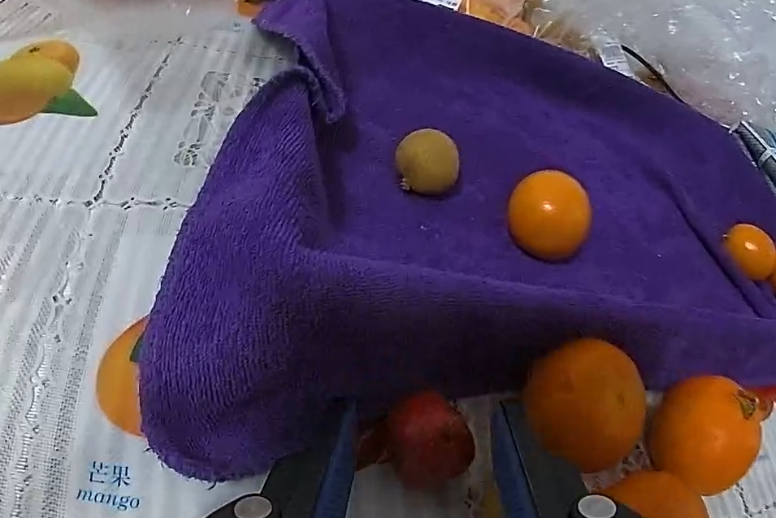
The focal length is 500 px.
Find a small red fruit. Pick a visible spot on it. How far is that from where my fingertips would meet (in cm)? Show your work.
Where the fingertips would meet: at (424, 417), depth ~ 13.1 cm
Small red fruit: at (431, 442), depth ~ 11.9 cm
Ahead = object depth - fingertip depth = 11.9 - 13.1 = -1.2 cm
Right of the fingertips ~ 0.2 cm
Down from the fingertips ~ 0.3 cm
Straight-line distance = sqrt(ahead**2 + right**2 + down**2) = sqrt((-1.2)**2 + 0.2**2 + 0.3**2) = 1.3 cm
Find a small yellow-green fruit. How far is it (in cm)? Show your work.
Position in the image: (426, 153)
Edges: (427, 128), (427, 194)
Span in the image = 194 - 128 = 66 px
Actual span ~ 2.6 cm
Distance = focal length * actual span / span in the image = 500 * 2.6 / 66 = 19.7 cm
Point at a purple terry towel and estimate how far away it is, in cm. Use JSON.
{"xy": [313, 281], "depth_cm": 11.0}
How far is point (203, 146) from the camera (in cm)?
17.6
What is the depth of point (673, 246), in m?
0.245
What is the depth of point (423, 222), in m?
0.184
